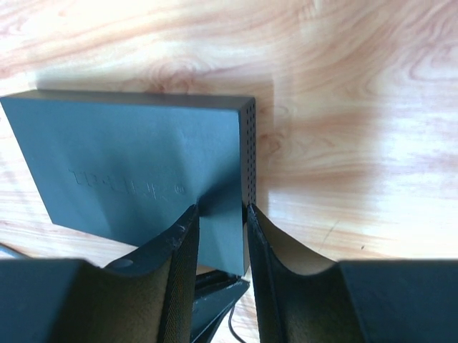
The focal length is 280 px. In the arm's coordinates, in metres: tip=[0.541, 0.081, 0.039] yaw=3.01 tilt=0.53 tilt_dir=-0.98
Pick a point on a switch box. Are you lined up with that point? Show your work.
Switch box: pixel (136, 157)
Going straight down, the gripper lands at: (223, 208)
Offset right in the image: about -0.049 m
Offset up in the image: about 0.025 m
Image right, in the arm's axes = (cos(yaw), sin(yaw)) = (cos(3.01), sin(3.01)) = (-0.991, 0.131)
Image up, in the arm's axes = (-sin(yaw), cos(yaw)) = (-0.131, -0.991)
Move = offset right * image right + offset up * image up = -0.049 * (-0.991, 0.131) + 0.025 * (-0.131, -0.991) = (0.045, -0.031) m
Goal = tip + move = (0.541, 0.081) + (0.045, -0.031) = (0.586, 0.050) m
Length of the move = sqrt(0.045^2 + (-0.031)^2) = 0.055 m
Lined up (within 0.02 m)? 0.055 >= 0.02, so no
